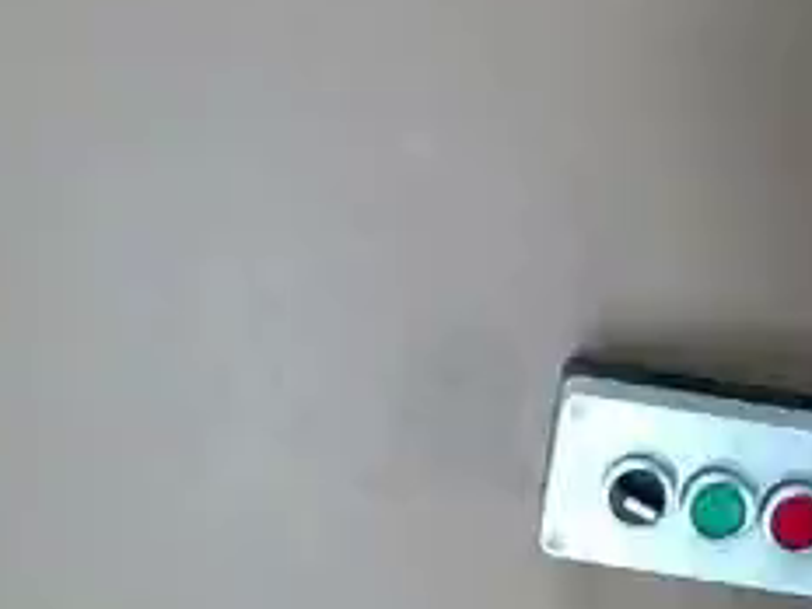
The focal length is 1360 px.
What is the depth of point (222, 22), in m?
0.590
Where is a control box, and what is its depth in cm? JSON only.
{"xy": [789, 495], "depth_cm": 56.0}
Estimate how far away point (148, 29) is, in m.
0.590
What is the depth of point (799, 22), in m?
0.590
